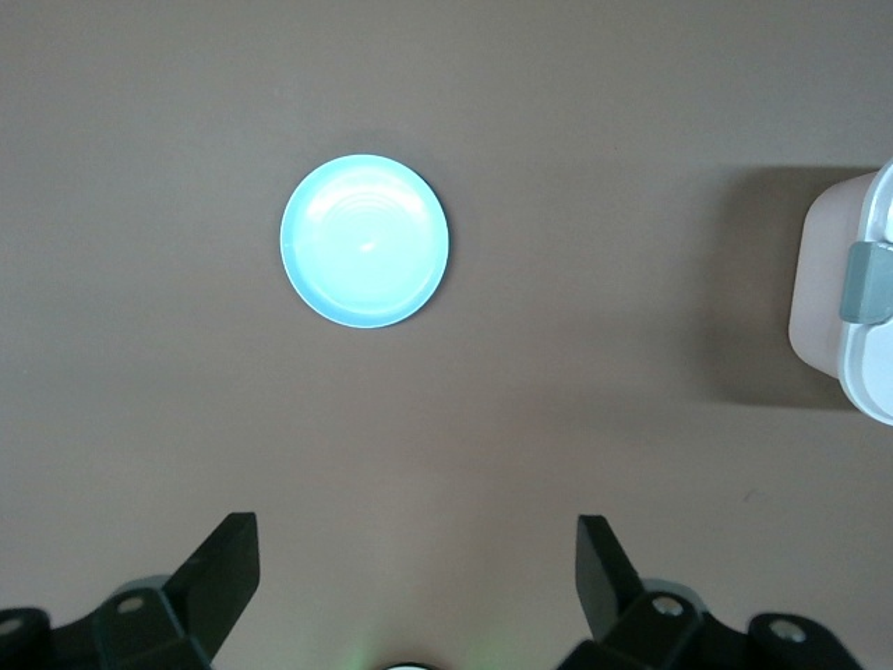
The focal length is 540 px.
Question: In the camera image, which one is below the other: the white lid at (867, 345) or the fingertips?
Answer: the fingertips

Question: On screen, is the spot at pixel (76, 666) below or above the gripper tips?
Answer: below

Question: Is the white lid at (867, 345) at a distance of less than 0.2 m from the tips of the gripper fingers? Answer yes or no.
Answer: no

